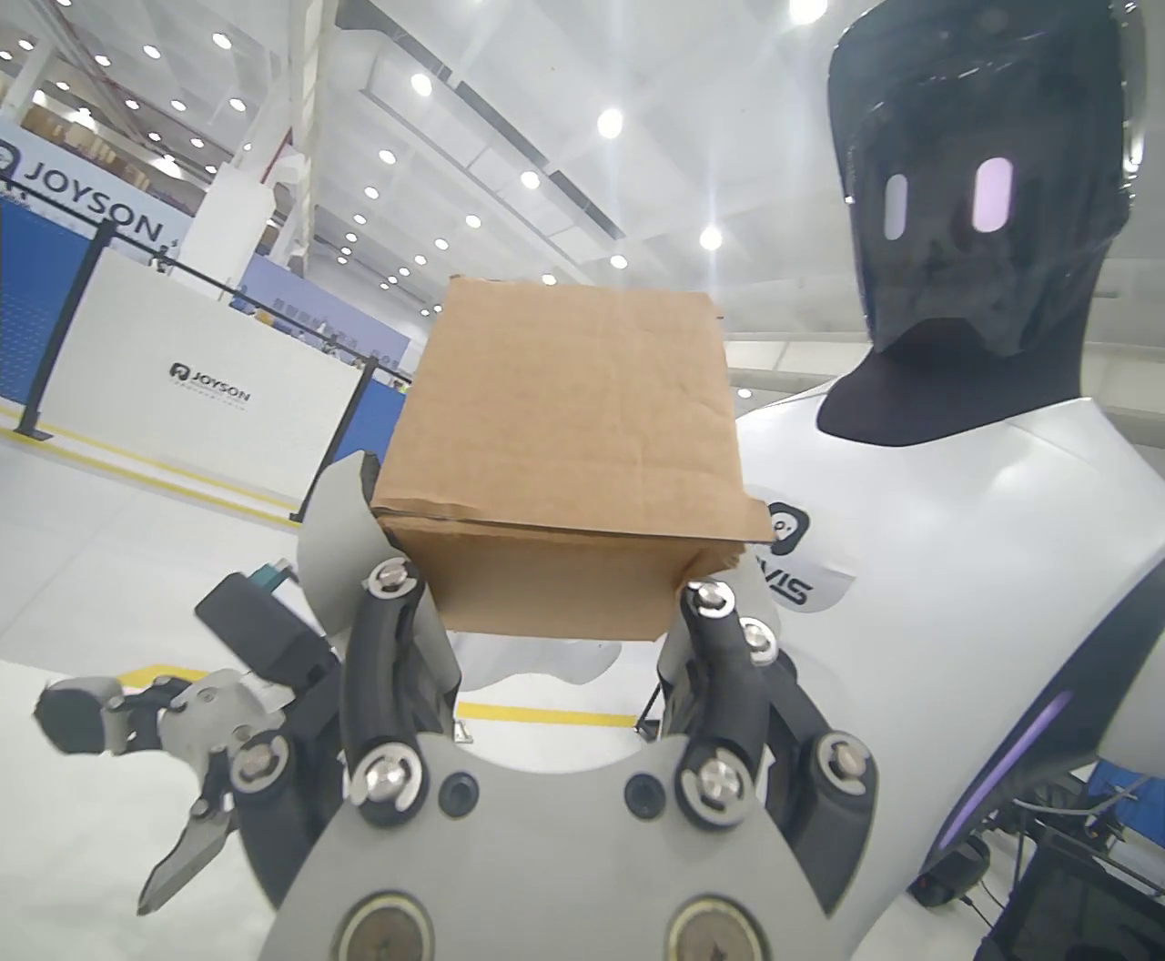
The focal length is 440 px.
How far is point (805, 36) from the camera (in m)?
2.79
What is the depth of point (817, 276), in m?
4.48
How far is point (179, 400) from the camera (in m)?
2.33
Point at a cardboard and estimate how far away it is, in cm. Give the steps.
Pixel: (560, 475)
Opposite edges: (389, 450), (740, 472)
Size in pixels = √((740 − 389)² + (472 − 450)²) = 352 px
Physical size ≈ 7.7 cm
Depth = focal length × physical size ÷ size in pixels = 440 × 7.7 ÷ 352 = 9.6 cm
